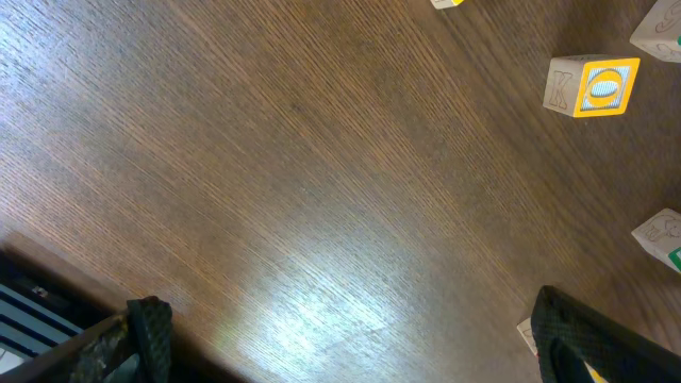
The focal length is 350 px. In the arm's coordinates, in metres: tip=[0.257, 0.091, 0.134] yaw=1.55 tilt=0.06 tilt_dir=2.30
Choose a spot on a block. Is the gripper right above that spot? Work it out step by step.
Block: at (590, 83)
Where the gripper would land: (330, 153)
Offset right in the image ≈ 0.142 m
Offset up in the image ≈ 0.050 m
Image right, in the arm's axes = (cos(yaw), sin(yaw)) = (cos(1.55), sin(1.55)) = (0.021, 1.000)
Image up, in the arm's axes = (-sin(yaw), cos(yaw)) = (-1.000, 0.021)
Move = offset right · image right + offset up · image up = 0.142 · (0.021, 1.000) + 0.050 · (-1.000, 0.021) = (-0.047, 0.143) m
Target = tip + move = (0.257, 0.091) + (-0.047, 0.143) = (0.210, 0.234) m
Length of the move = √((-0.047)² + 0.143²) = 0.151 m
Lined up (within 0.02 m)? 0.151 ≥ 0.02, so no
